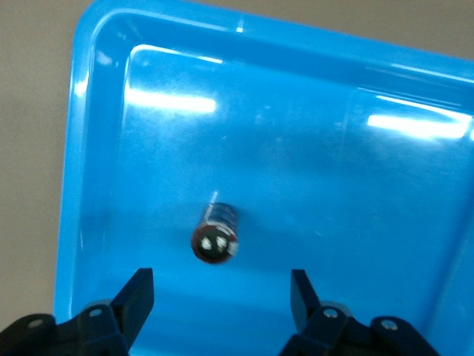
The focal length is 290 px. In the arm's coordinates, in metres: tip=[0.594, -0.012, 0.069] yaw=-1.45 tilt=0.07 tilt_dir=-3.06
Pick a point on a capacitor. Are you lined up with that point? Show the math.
Capacitor: pixel (215, 244)
Where the gripper would land: (223, 267)
Offset right in the image ≈ -0.006 m
Offset up in the image ≈ 0.017 m
Image right, in the arm's axes = (cos(yaw), sin(yaw)) = (cos(-1.45), sin(-1.45)) = (0.121, -0.993)
Image up, in the arm's axes = (-sin(yaw), cos(yaw)) = (0.993, 0.121)
Move = offset right × image right + offset up × image up = -0.006 × (0.121, -0.993) + 0.017 × (0.993, 0.121) = (0.016, 0.008) m
New position = tip + move = (0.594, -0.012) + (0.016, 0.008) = (0.610, -0.004) m
Length of the move = √(0.016² + 0.008²) = 0.018 m
Lined up (within 0.02 m)? 0.018 < 0.02, so yes
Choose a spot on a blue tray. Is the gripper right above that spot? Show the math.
Blue tray: pixel (335, 137)
Where the gripper would land: (223, 267)
Offset right in the image ≈ 0.086 m
Offset up in the image ≈ 0.084 m
Image right, in the arm's axes = (cos(yaw), sin(yaw)) = (cos(-1.45), sin(-1.45)) = (0.121, -0.993)
Image up, in the arm's axes = (-sin(yaw), cos(yaw)) = (0.993, 0.121)
Move = offset right × image right + offset up × image up = 0.086 × (0.121, -0.993) + 0.084 × (0.993, 0.121) = (0.094, -0.075) m
New position = tip + move = (0.594, -0.012) + (0.094, -0.075) = (0.688, -0.087) m
Length of the move = √(0.094² + (-0.075)²) = 0.120 m
Lined up (within 0.02 m)? 0.120 ≥ 0.02, so no
